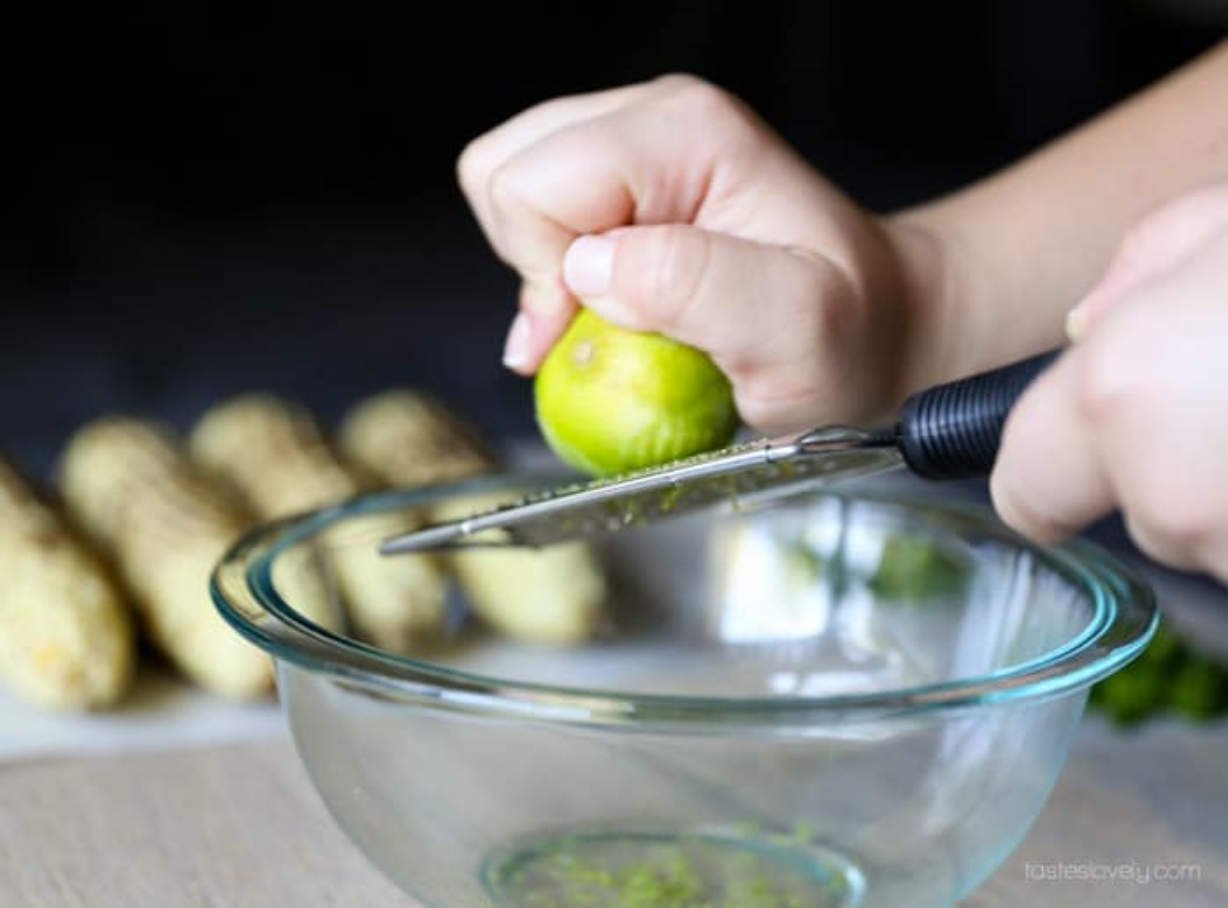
Query: Measure longest side of the glass bowl rim.
(A) 21.2 cm
(B) 13.0 cm
Result: (A)
Query: Where along the depth axis is the green lime located at (x=629, y=399), counting from the camera?
(A) 43.1 cm
(B) 62.3 cm
Result: (B)
